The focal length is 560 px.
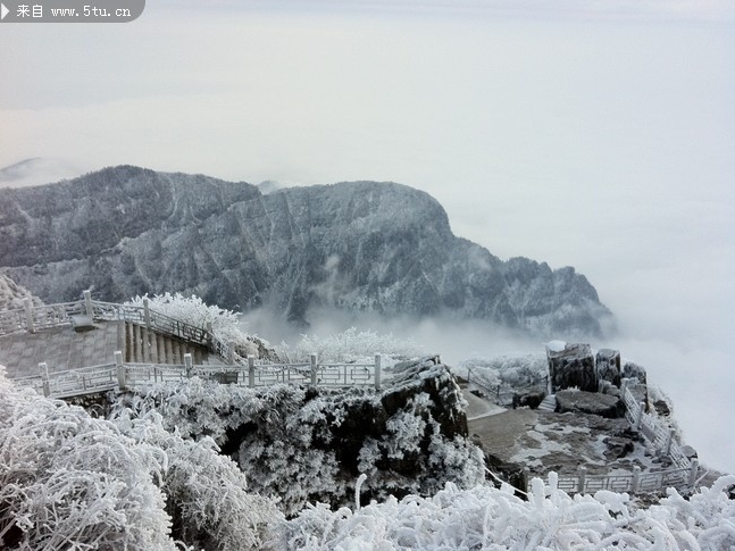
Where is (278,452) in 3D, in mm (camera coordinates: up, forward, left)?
(-3636, 11522, 1818)

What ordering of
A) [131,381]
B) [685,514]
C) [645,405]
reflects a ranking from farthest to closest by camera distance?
1. [645,405]
2. [131,381]
3. [685,514]

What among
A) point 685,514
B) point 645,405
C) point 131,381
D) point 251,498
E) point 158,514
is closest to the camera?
point 685,514

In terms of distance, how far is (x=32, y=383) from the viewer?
1090 centimetres

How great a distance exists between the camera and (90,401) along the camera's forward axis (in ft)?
36.4

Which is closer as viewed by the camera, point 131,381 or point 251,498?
point 251,498

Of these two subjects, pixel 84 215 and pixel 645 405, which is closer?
pixel 645 405

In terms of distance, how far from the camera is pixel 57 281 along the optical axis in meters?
35.9

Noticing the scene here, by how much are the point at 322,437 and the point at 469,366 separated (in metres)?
19.3

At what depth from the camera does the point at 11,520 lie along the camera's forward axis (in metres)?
5.42

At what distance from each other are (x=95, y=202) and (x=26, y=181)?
6989 millimetres

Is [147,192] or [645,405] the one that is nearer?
[645,405]

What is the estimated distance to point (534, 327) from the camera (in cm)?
5070

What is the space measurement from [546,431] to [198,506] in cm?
1252

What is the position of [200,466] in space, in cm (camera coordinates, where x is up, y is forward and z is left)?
(-268, 788, 234)

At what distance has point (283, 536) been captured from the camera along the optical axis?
6.19 m

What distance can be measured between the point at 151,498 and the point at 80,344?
870cm

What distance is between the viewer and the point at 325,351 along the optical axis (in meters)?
22.6

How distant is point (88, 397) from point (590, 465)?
41.5 feet

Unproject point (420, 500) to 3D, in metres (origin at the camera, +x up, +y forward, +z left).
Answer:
(-2.25, 5.61, -0.53)

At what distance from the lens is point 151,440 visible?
297 inches

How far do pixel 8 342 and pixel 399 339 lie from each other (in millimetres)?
17076

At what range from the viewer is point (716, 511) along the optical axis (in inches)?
185
